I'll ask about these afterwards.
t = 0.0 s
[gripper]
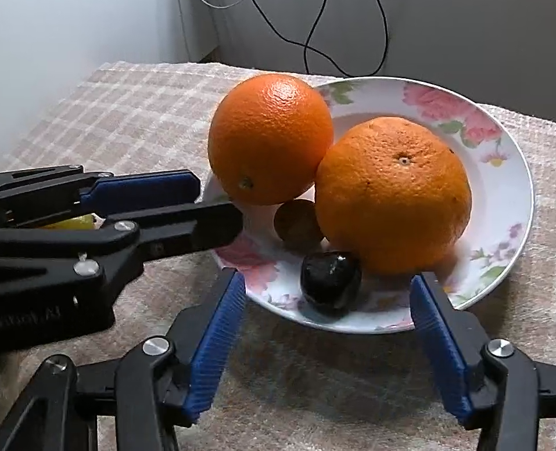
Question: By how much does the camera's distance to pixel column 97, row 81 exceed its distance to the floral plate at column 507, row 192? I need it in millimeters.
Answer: 277

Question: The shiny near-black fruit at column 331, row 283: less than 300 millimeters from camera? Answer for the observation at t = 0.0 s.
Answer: yes

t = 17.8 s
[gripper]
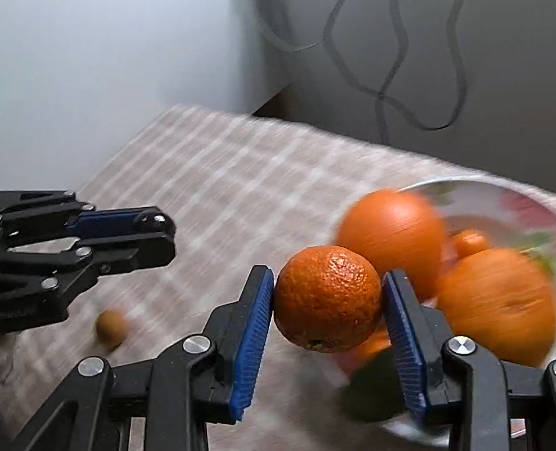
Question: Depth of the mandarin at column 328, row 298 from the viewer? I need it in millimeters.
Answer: 110

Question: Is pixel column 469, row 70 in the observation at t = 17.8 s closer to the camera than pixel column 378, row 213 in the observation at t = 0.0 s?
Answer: no

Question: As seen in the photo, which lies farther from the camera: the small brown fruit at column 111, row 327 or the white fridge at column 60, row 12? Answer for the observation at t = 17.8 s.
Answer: white fridge

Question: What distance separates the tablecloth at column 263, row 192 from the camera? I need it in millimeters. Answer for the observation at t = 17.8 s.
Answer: 333

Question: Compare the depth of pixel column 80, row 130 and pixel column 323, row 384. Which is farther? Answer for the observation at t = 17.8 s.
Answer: pixel column 80, row 130

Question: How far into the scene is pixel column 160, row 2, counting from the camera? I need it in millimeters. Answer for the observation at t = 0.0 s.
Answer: 542

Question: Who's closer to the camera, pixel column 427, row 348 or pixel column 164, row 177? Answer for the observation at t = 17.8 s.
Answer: pixel column 427, row 348

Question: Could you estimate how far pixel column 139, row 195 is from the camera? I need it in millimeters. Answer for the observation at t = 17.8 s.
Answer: 388

